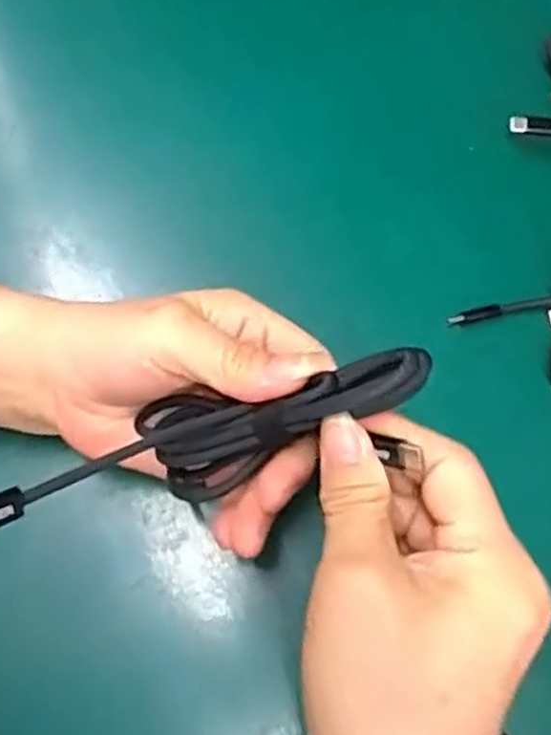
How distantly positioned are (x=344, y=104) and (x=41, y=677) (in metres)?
0.494

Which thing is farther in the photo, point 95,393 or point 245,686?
point 245,686

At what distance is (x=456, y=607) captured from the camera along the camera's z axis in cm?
22.6

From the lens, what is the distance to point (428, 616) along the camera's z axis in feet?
0.746

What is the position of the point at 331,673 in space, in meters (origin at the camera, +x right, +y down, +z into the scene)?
(0.015, 0.079, 0.235)

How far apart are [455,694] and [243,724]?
152mm

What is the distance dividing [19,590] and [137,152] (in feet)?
1.468

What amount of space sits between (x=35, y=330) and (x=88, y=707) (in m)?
0.158

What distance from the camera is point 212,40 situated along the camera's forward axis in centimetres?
61.1

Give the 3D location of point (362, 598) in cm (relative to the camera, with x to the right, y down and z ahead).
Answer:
(2.3, 5.9, 23.3)

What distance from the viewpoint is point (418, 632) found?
0.227m

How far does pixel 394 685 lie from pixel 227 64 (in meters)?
0.541

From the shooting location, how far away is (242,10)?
58.8 cm

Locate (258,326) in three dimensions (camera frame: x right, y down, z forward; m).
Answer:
(-0.008, -0.020, 0.296)

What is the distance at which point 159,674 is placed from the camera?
0.352m

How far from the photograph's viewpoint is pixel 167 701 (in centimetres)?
35.1

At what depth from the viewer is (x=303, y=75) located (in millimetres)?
628

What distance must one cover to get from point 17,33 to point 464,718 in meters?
0.598

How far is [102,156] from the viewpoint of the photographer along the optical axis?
0.683 m

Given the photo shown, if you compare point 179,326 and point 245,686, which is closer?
point 179,326
